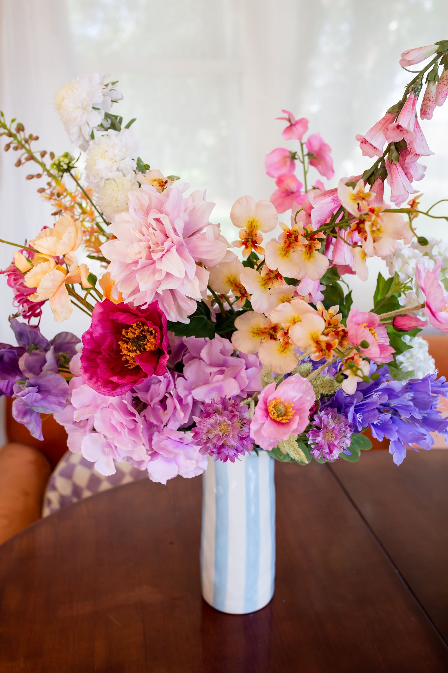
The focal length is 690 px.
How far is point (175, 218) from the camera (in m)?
0.803
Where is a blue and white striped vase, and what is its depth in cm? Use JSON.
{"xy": [238, 533], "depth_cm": 106.1}
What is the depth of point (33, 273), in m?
0.820
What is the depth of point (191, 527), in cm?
137.8
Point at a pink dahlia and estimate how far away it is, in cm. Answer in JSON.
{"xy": [163, 250], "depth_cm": 78.5}
